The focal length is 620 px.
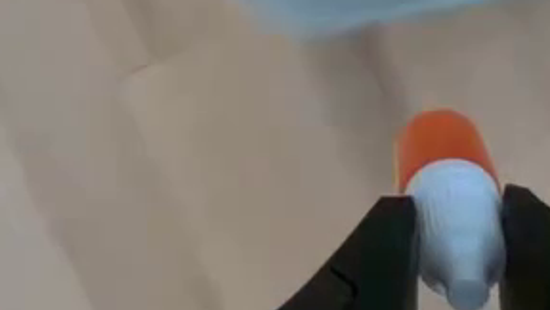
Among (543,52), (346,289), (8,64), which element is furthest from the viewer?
(8,64)

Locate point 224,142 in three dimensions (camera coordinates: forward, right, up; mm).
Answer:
(222, -16, 5)

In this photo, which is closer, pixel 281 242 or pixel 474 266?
pixel 474 266

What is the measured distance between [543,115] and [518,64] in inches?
0.76

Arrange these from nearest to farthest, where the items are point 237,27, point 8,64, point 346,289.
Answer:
point 346,289 < point 237,27 < point 8,64

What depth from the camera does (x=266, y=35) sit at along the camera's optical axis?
0.212m

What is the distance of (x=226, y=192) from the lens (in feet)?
0.737

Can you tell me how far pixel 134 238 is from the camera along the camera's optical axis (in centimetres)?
23.6

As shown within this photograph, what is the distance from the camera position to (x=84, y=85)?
0.231 metres

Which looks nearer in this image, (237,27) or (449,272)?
(449,272)

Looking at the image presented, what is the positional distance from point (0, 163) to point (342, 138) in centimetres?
12.4

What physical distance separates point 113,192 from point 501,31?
14.6 cm

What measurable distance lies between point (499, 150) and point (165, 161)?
116mm

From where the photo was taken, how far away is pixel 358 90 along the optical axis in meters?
0.207

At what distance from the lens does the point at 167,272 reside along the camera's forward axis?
0.773 feet

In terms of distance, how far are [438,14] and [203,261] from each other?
11.9 centimetres

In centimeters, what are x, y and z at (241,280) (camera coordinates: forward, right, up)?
(22.9, -1.1, -4.4)

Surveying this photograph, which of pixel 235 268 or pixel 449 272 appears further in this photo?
pixel 235 268

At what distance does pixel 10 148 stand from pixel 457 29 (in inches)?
6.42

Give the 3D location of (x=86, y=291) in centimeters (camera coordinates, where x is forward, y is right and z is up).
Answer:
(24.4, -6.6, -4.9)

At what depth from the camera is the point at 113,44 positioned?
226mm

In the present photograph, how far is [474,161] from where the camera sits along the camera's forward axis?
0.343 feet

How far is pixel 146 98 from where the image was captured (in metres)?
0.226
